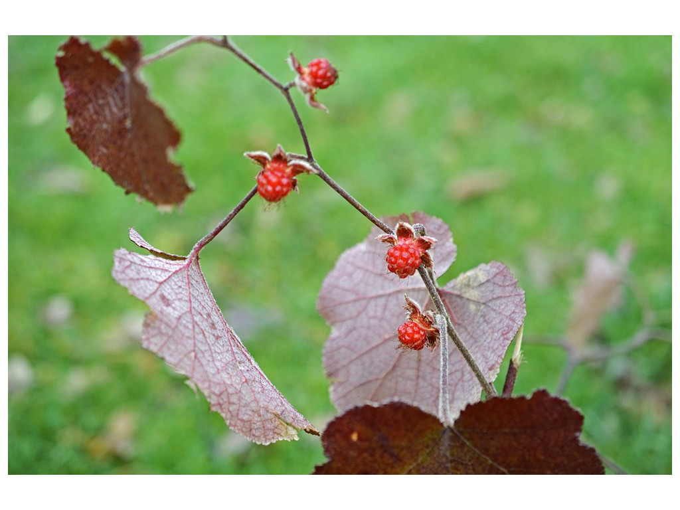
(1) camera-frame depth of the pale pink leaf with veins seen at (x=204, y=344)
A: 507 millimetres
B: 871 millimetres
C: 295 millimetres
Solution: C
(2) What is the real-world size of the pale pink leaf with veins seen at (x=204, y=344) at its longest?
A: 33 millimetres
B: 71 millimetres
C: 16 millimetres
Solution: B
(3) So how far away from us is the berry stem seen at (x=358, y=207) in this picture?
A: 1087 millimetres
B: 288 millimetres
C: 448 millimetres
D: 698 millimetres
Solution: B
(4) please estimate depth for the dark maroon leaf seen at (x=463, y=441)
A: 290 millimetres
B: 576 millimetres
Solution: A
